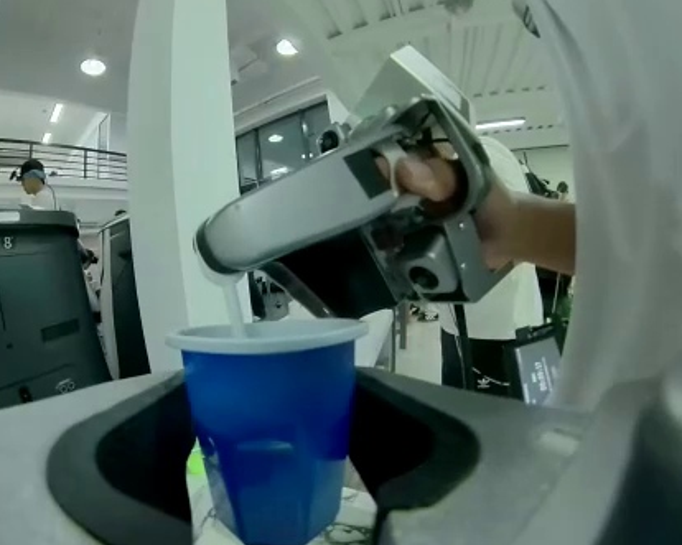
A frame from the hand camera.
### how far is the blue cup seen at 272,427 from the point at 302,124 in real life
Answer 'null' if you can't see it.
4.983 m

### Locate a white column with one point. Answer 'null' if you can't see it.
188,149

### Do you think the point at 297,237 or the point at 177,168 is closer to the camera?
the point at 297,237

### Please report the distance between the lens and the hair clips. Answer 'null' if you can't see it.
null

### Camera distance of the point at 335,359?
0.072 m

